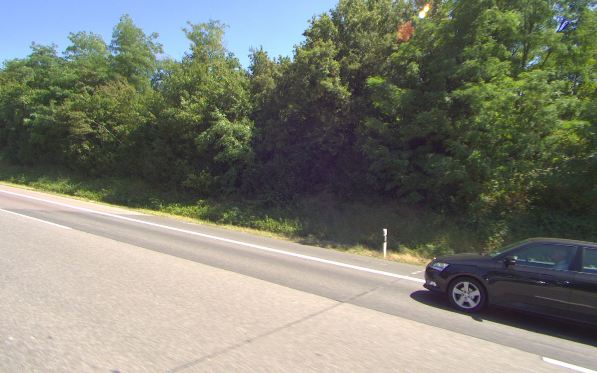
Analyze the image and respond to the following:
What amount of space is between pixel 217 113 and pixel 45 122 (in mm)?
22666

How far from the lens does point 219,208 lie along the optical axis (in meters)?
19.8

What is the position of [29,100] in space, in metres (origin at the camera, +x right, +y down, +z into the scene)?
(-28.79, -8.87, 38.83)

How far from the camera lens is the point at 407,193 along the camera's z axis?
59.7ft

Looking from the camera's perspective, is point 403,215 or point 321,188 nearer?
point 403,215

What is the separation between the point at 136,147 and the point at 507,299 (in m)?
29.0

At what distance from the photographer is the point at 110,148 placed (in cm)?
3065

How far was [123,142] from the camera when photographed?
30.6 meters

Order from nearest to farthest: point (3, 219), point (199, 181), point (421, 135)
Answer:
1. point (3, 219)
2. point (421, 135)
3. point (199, 181)

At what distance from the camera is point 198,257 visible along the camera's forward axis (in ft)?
27.4

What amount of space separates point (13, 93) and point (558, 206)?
1974 inches

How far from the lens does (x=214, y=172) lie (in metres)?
23.9

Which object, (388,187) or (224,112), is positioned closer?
(388,187)

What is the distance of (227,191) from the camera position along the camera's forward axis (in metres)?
22.9

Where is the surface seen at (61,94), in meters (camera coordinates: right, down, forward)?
(-24.47, -9.18, 37.53)

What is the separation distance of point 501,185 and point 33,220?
18058 millimetres

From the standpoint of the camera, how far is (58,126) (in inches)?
1380

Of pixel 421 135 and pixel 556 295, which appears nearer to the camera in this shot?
pixel 556 295

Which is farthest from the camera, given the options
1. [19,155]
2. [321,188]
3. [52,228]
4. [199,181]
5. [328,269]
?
[19,155]

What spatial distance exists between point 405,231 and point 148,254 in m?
11.4

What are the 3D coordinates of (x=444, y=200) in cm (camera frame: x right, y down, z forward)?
(687, 63, 1661)

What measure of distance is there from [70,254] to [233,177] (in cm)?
1599

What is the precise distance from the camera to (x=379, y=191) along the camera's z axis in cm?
1900
